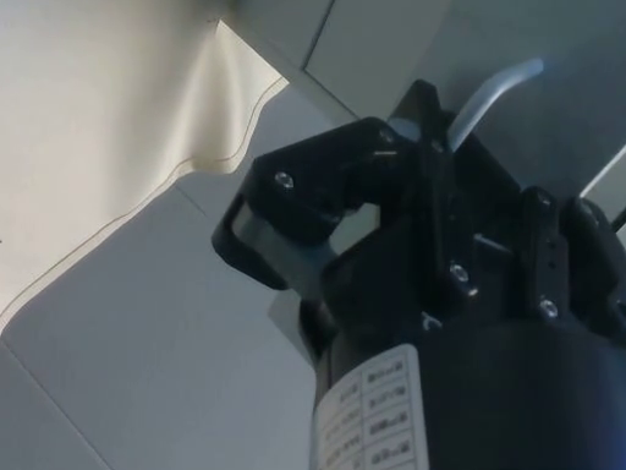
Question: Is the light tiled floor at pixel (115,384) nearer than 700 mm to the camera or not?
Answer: nope

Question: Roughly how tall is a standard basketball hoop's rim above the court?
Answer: A standard basketball rim is about 3.05 metres (10 feet) above the court.

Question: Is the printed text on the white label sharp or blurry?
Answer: Blurry

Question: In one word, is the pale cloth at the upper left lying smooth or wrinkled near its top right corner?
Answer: Wrinkled

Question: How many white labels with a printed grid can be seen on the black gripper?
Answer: There is one white label on the gripper.

